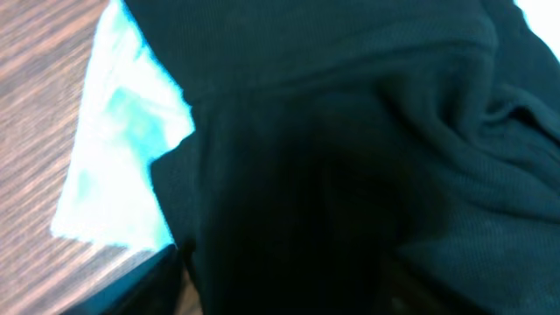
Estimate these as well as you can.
Operator: What up/down adjustment of the end effector, in its own frame, centers it on the black garment at pixel (370,149)?
Options: up 0.03 metres | down 0.03 metres
Robot: up 0.03 metres
Operator: How far should the end effector advance along its axis to be level with the black garment at pixel (370,149)?
Options: 0.05 metres | 0.10 metres | 0.21 metres | 0.02 metres
Robot: 0.02 metres
Operator: For the next grasp on the black garment at pixel (370,149), shift left or shift right?
Options: left | right
Robot: right
